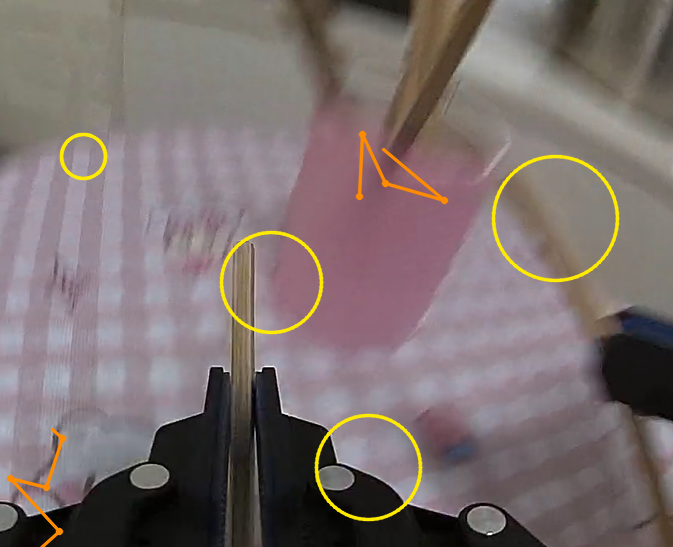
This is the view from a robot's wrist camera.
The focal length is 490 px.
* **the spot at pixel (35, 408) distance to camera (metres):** 0.17
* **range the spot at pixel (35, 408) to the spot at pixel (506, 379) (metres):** 0.23
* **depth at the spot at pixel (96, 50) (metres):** 1.04
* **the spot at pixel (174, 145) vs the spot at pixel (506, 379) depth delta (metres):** 0.08
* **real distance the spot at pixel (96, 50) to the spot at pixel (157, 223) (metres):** 1.05
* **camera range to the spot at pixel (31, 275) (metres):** 0.22
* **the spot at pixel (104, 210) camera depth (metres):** 0.26
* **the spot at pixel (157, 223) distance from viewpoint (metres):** 0.27
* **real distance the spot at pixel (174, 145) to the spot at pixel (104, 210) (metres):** 0.09
